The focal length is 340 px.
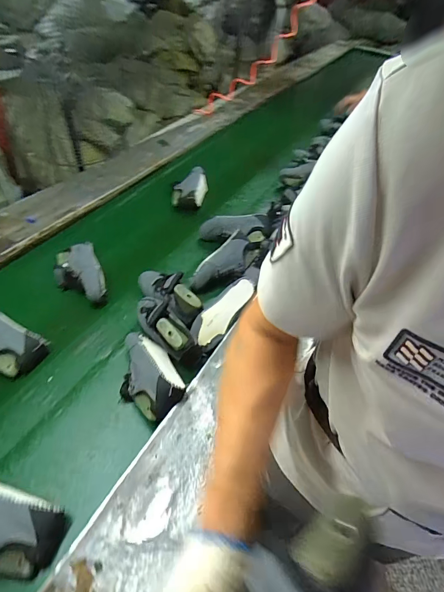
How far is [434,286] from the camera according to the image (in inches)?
7.40

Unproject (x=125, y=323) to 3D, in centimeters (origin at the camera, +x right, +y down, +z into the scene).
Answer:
(-29.6, 8.5, 104.0)

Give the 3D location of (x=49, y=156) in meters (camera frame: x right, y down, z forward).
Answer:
(-0.911, -0.739, 1.787)

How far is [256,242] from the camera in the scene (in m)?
1.176

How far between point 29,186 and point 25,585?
2.260m

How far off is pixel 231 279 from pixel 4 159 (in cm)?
173.6

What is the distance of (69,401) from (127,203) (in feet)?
2.765

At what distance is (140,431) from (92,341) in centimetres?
30.6

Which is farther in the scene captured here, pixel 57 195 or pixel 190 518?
pixel 57 195

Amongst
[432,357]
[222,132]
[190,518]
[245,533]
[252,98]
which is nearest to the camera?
[432,357]

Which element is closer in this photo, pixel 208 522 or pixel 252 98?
pixel 208 522

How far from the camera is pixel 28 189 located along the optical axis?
2.268 metres

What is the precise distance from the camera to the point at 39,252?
1208 millimetres

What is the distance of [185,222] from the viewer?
1388mm

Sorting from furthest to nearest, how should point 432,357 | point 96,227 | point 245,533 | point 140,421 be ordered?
point 96,227, point 140,421, point 245,533, point 432,357

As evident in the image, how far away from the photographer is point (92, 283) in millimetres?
1040

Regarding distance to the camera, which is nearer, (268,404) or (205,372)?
(268,404)

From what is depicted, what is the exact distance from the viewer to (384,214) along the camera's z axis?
0.187 metres

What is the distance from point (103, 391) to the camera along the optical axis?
0.878 m

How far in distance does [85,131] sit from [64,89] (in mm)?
997

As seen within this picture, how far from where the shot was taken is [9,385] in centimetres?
86.2

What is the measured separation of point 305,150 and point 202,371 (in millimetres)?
1213

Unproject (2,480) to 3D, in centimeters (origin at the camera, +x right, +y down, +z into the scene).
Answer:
(-47.6, 40.1, 73.5)
